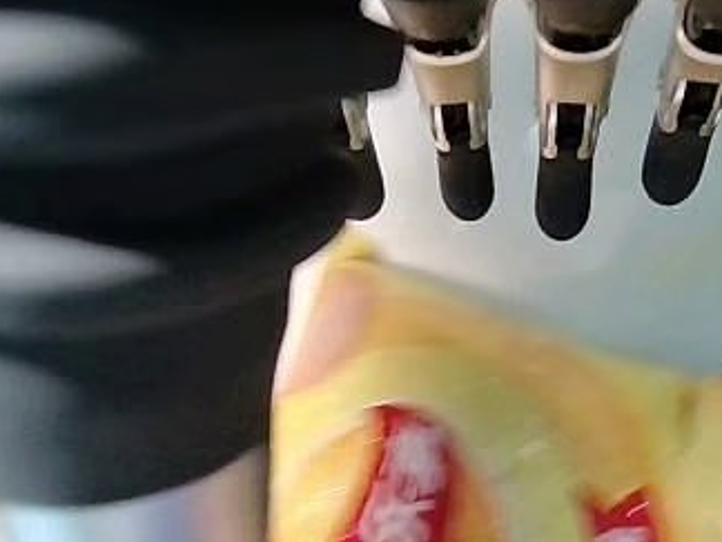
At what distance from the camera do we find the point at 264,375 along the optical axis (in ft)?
0.224

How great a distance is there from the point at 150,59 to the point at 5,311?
21 millimetres

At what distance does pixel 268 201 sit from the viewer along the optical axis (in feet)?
0.199

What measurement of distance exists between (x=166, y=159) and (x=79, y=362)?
17 mm

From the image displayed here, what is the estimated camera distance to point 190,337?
0.061m

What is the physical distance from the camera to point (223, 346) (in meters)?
0.063

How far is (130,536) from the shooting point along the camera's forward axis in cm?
6.5

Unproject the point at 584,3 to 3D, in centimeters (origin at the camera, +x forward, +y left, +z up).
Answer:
(11.2, -3.5, 4.1)

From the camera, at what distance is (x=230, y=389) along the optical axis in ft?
0.213

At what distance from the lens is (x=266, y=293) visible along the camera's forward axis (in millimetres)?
63

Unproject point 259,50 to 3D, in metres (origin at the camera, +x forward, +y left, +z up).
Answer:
(0.055, 0.007, 0.015)

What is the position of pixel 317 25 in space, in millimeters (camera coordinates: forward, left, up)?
(59, 3, 19)

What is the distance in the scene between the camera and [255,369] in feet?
0.217

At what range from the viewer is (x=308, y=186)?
0.063m

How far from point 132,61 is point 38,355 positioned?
0.023 m
